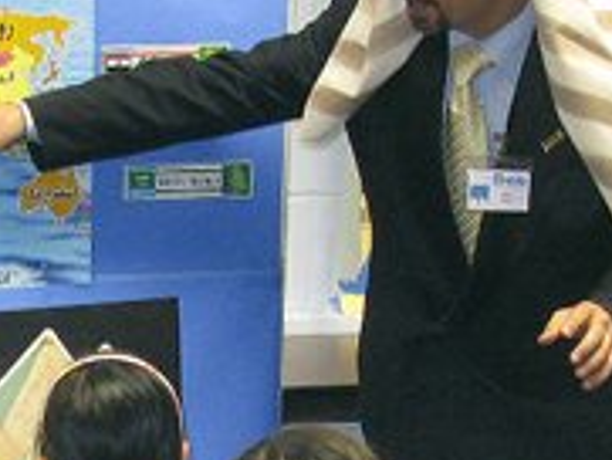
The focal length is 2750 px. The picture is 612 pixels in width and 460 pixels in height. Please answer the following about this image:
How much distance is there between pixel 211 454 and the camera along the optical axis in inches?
145

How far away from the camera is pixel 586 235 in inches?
133

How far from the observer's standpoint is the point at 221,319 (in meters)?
3.66

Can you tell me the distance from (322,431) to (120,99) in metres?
0.98

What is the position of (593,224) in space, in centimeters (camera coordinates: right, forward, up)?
(35, 339, 1)

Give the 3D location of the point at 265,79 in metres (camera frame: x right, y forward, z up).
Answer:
(-0.05, 3.47, 0.19)

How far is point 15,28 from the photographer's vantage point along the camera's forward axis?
3.48 meters

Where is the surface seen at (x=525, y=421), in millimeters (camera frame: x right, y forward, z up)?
(270, 3405, -235)

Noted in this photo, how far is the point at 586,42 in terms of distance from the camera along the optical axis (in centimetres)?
327

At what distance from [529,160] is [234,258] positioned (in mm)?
490

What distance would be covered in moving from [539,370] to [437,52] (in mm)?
410

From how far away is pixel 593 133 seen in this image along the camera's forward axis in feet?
10.8

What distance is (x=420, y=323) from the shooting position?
3.42 meters

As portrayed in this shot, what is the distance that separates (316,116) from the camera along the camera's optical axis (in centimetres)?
338

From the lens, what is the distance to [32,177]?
3514 mm
